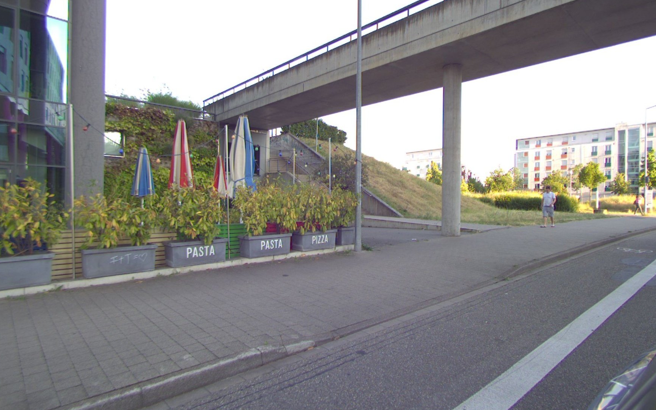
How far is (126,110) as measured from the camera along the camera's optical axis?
18.1 m

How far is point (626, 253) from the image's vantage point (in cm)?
958

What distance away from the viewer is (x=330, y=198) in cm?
830

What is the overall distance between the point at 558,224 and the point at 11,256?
60.4ft

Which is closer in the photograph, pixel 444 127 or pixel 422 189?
pixel 444 127

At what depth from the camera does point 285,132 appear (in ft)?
92.7

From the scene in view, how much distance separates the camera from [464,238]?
37.2ft

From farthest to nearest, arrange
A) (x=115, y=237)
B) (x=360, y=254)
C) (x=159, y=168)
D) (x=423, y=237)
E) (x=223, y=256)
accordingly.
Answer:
(x=159, y=168), (x=423, y=237), (x=360, y=254), (x=223, y=256), (x=115, y=237)

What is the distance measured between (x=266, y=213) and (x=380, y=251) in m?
2.99

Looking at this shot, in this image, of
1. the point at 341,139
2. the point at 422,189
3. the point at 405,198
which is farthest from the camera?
the point at 341,139

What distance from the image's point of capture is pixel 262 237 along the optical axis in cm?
738

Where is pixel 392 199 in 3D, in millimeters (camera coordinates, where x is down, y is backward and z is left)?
(-304, -21996, -3780)

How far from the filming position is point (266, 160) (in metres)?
23.9

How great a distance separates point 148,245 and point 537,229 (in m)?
13.4

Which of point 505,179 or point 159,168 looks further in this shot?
point 505,179

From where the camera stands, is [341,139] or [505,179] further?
[505,179]

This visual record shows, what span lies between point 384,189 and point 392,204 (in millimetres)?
2248

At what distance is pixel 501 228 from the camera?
14086 mm

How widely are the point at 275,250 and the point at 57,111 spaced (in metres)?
4.25

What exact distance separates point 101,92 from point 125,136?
12.1 m

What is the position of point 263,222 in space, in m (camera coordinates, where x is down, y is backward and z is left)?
(0.34, -7.36, 1.27)

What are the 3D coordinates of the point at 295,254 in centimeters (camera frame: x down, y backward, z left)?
(102, -804, 69)

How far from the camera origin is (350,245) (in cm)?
918
